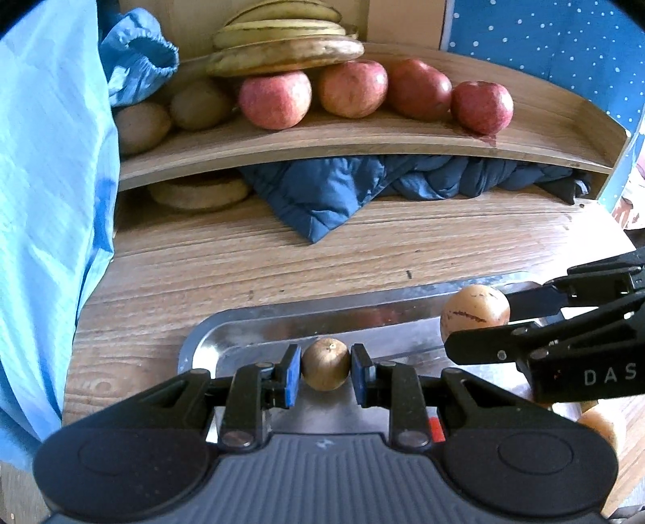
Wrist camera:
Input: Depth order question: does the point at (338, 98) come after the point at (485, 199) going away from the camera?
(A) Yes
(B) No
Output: B
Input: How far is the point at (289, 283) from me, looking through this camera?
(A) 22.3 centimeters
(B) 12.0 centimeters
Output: A
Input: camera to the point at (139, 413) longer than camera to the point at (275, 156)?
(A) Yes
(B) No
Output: B
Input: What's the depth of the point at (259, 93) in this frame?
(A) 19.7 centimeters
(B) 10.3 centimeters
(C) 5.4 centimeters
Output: A
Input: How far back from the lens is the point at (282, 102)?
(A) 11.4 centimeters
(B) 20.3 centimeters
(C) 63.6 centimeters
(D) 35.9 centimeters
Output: B
